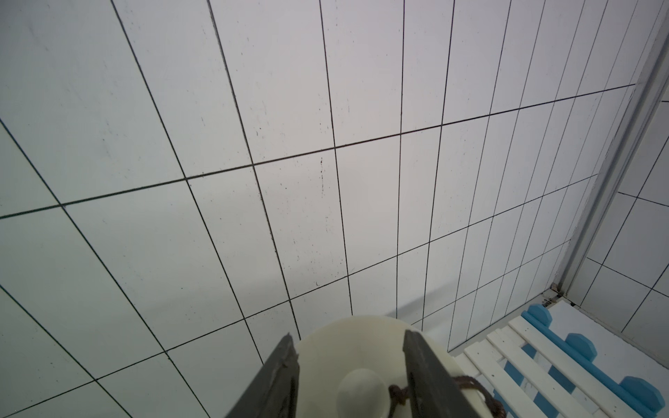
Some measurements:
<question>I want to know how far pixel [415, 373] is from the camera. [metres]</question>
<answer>Depth: 0.072 metres.</answer>
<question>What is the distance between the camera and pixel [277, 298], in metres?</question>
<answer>It's about 0.271 metres away.</answer>
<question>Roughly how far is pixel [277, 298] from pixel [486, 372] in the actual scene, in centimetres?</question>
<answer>21.8 centimetres</answer>
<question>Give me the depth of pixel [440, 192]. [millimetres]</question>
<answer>Around 308 millimetres.</answer>
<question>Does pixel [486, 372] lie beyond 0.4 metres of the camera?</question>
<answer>no</answer>
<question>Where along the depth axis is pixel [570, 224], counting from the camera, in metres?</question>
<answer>Roughly 0.503 metres from the viewpoint.</answer>
